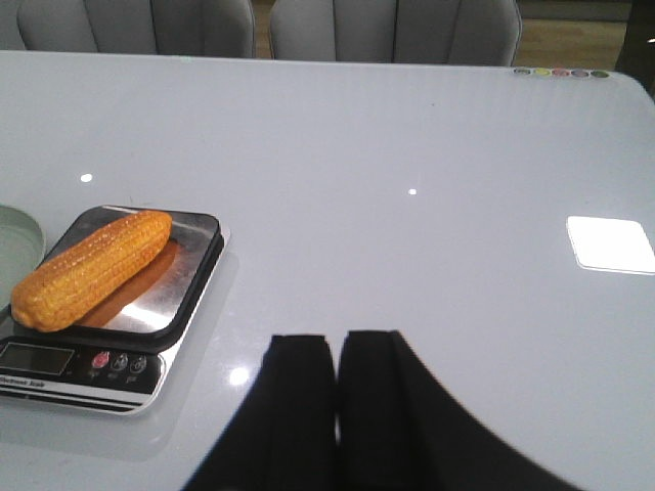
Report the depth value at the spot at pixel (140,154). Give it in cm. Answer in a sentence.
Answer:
The spot at pixel (140,154) is at a depth of 62.7 cm.
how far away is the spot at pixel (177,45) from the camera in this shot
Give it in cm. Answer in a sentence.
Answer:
The range from the camera to the spot at pixel (177,45) is 113.4 cm.
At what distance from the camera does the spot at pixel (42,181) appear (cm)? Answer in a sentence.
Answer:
The z-distance from the camera to the spot at pixel (42,181) is 58.9 cm.
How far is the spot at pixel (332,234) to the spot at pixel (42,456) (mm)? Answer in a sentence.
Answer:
The segment joining the spot at pixel (332,234) and the spot at pixel (42,456) has a length of 296 mm.
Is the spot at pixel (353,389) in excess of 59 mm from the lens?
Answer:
Yes
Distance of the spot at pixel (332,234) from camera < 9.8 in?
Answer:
No
